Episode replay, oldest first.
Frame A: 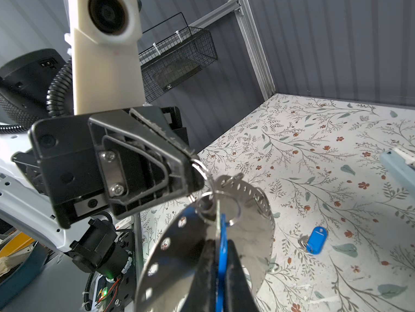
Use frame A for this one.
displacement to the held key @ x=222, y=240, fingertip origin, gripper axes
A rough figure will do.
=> 1 mm right / 18 mm up / 8 mm back
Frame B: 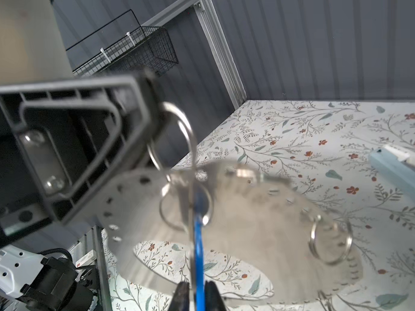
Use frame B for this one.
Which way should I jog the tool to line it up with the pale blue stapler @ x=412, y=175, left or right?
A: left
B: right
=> B: right
